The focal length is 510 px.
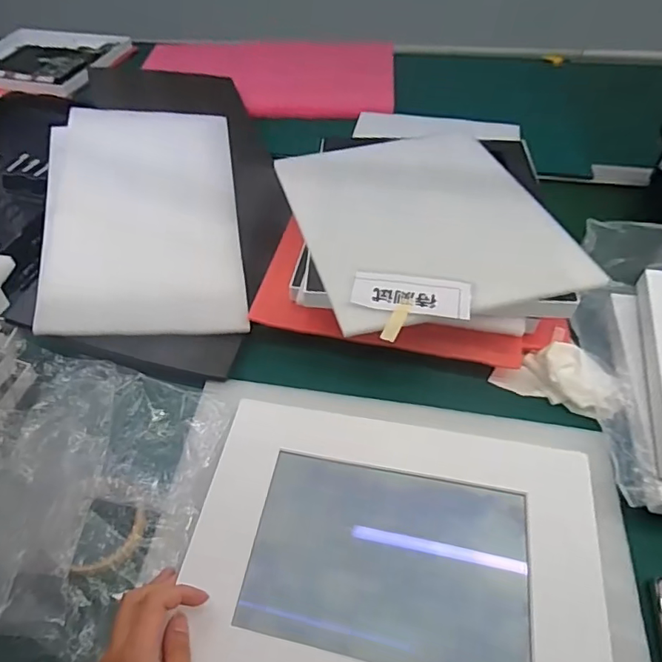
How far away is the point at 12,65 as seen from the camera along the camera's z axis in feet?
3.666

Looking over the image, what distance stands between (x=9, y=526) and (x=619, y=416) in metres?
0.543

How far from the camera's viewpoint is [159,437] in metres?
0.467

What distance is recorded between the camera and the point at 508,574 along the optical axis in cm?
37.4

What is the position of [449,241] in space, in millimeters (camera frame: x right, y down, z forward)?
(112, -84, 560)

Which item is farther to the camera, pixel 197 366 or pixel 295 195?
pixel 295 195

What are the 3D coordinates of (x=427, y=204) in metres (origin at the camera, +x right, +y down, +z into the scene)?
(0.099, -0.133, 0.612)

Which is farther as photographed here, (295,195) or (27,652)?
(295,195)

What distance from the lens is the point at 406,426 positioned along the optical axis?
0.485 metres

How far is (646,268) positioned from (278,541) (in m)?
0.474

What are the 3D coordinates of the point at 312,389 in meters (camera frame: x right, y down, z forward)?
(-0.023, 0.063, 0.540)

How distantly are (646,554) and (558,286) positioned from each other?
0.777 ft

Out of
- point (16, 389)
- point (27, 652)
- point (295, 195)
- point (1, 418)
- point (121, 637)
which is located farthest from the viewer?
point (295, 195)

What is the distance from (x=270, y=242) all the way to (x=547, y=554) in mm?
444

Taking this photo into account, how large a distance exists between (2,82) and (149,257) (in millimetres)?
724

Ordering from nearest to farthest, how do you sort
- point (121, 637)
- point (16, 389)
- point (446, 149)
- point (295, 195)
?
point (121, 637)
point (16, 389)
point (295, 195)
point (446, 149)

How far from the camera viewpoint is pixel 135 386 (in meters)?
0.494

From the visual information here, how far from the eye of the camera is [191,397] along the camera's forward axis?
50.1 centimetres

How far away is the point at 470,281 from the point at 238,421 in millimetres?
250

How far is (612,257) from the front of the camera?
1.993 feet

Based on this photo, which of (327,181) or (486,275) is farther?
(327,181)

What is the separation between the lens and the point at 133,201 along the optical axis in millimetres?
642

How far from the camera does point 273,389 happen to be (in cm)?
52.0
